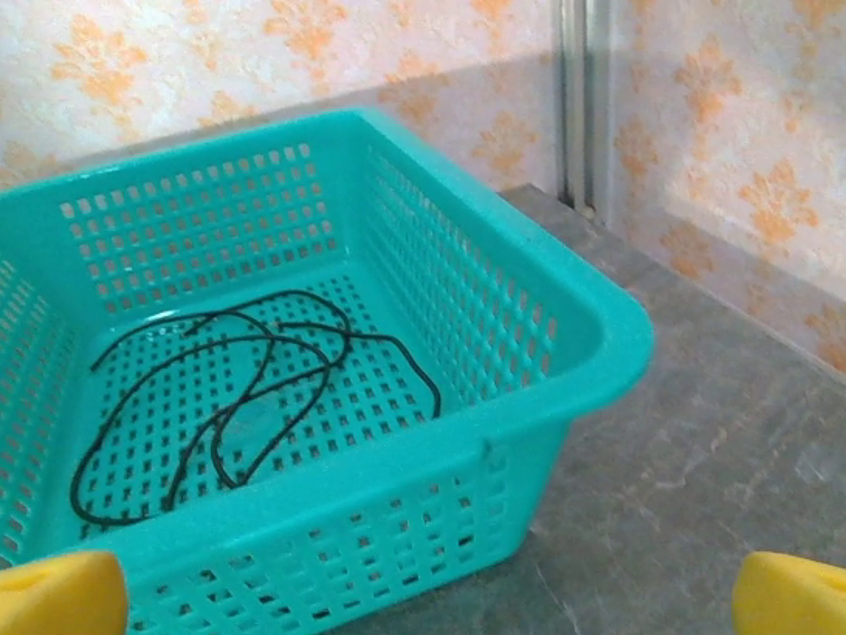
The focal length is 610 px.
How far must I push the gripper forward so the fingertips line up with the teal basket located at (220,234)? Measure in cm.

I'd say 34.5 cm.

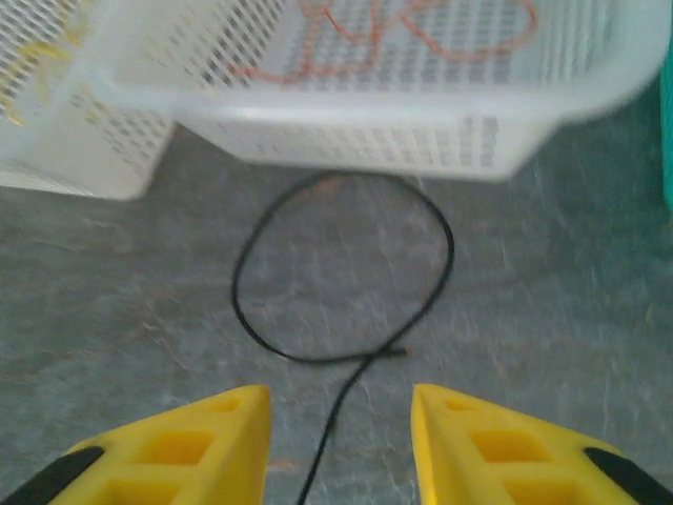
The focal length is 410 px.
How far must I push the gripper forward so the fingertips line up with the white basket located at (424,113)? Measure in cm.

I'd say 8.9 cm.

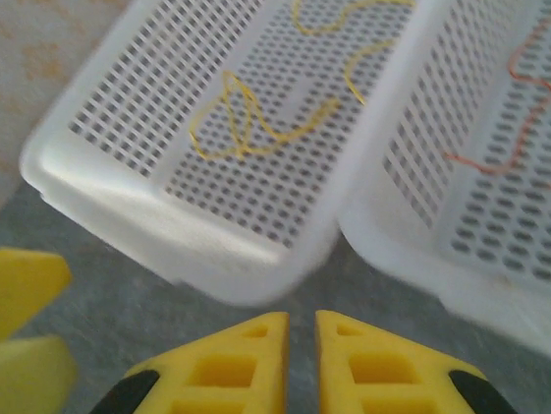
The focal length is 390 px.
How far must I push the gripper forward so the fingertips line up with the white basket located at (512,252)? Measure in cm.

I'd say 12.5 cm.

